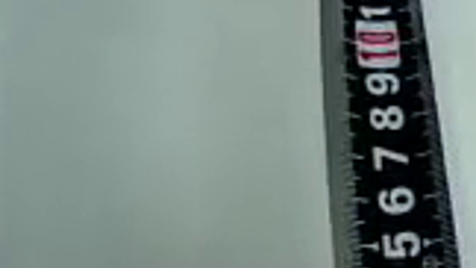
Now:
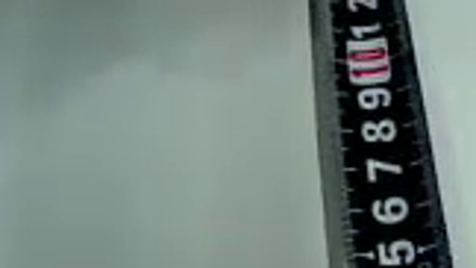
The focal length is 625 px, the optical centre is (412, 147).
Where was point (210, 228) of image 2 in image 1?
[223, 34]
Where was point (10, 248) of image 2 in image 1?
[33, 65]
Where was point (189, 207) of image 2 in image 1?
[205, 18]
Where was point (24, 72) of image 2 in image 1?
out of view
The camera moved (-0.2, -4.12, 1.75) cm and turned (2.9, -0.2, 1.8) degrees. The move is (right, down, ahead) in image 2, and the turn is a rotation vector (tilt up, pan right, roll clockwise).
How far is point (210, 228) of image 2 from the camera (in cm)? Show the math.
In image 1: (223, 34)
Lens distortion: too large to triangulate
Depth by eye: about 14.9 cm
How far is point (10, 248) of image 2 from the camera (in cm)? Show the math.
In image 1: (33, 65)
Lens distortion: too large to triangulate
Depth by eye: about 14.8 cm
